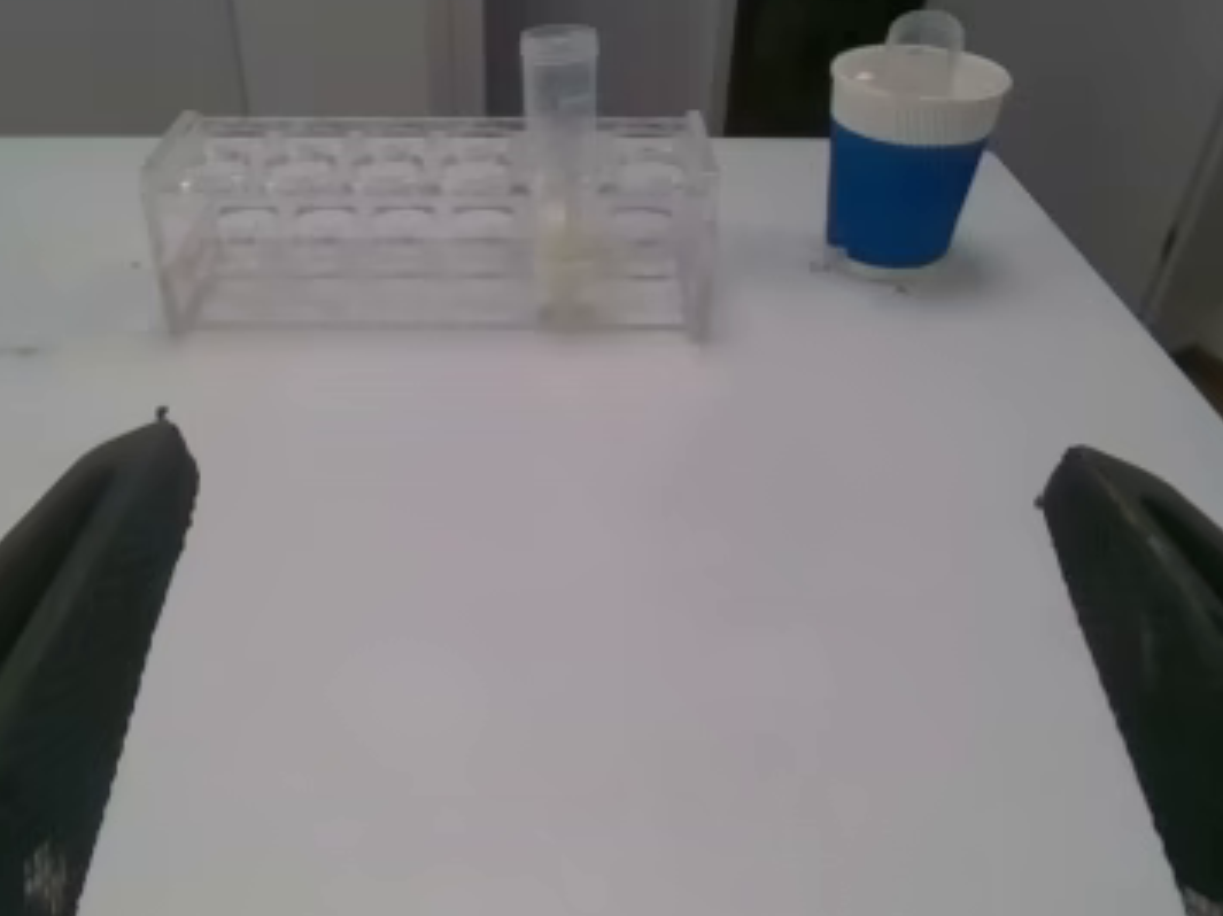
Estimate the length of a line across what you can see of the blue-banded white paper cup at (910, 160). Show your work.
Real size ≈ 6.3 cm
Edge pixels: (832, 158), (977, 162)
Size in the image = √((977 − 832)² + (162 − 158)²) = 145 px
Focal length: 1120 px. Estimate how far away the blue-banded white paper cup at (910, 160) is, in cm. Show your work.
Depth = focal length × real size / size in the image = 1120 × 6.3 / 145 = 48.7 cm
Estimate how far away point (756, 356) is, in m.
0.478
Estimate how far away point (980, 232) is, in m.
0.571
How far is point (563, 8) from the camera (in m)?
1.256
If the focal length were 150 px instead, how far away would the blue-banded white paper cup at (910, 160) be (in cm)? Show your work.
Depth = focal length × real size / size in the image = 150 × 6.3 / 145 = 6.5 cm
